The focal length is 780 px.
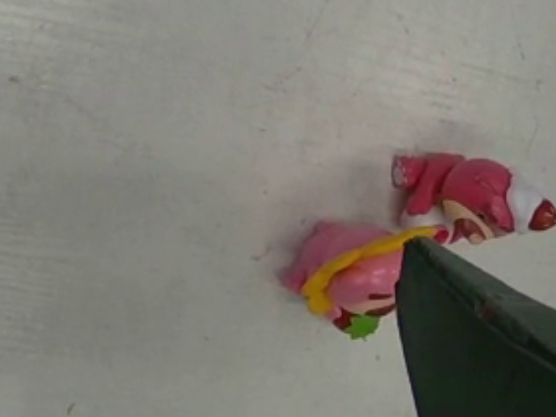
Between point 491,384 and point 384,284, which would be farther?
point 384,284

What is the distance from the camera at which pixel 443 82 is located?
1.180 ft

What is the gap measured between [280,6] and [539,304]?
0.762 ft

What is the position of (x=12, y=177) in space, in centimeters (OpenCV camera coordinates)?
(-10.0, -1.2, 28.7)

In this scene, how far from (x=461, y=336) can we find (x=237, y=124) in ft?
0.712

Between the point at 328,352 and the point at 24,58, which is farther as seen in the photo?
the point at 328,352

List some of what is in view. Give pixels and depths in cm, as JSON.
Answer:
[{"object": "yellow-pink flower toy", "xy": [342, 271], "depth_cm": 30.4}, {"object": "pink-red toy", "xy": [471, 195], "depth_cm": 32.2}]

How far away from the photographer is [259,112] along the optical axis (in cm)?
32.4

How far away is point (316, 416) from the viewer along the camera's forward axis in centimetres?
36.8

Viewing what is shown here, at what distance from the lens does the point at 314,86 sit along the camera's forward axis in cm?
33.2

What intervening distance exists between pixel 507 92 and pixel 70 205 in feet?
0.691

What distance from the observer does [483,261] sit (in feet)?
1.284

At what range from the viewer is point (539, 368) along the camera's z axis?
89 millimetres

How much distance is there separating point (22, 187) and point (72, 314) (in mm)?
56

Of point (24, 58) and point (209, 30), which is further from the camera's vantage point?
point (209, 30)

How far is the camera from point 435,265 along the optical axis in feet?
0.421

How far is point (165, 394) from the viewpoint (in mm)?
333

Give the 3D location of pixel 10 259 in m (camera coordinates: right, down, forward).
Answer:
(-0.102, 0.019, 0.293)
